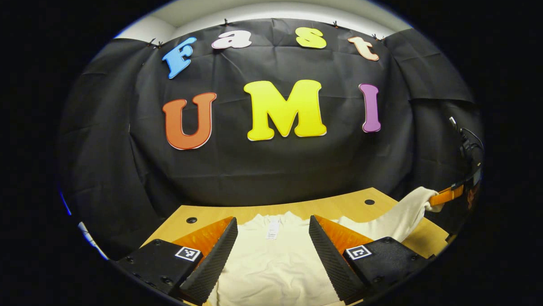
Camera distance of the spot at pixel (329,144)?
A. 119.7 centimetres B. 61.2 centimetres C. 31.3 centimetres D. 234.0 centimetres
B. 61.2 centimetres
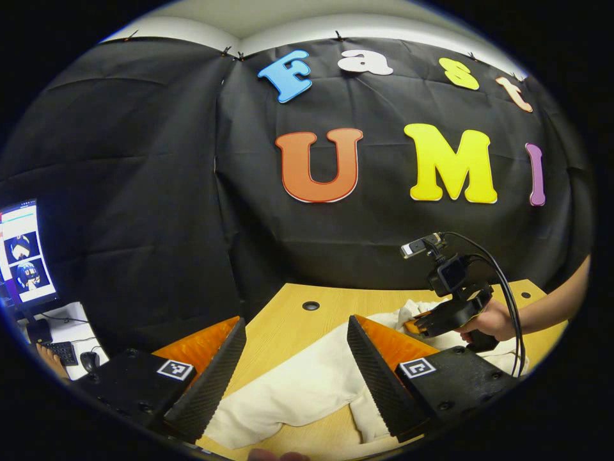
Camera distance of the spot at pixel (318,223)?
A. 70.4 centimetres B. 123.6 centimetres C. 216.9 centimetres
A. 70.4 centimetres
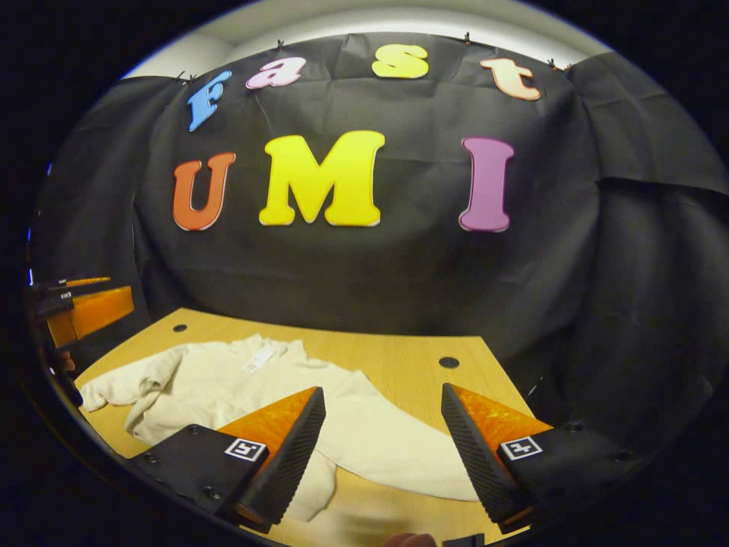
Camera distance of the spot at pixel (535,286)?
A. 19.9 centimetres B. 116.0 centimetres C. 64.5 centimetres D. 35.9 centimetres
C. 64.5 centimetres
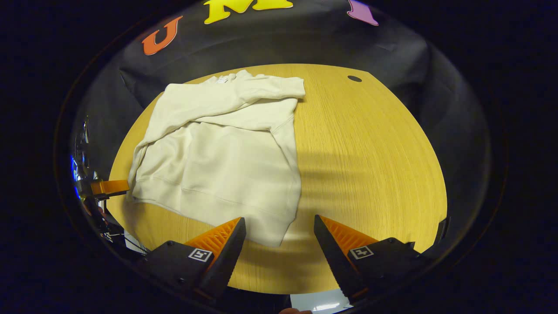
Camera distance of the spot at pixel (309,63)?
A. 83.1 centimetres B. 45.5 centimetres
B. 45.5 centimetres
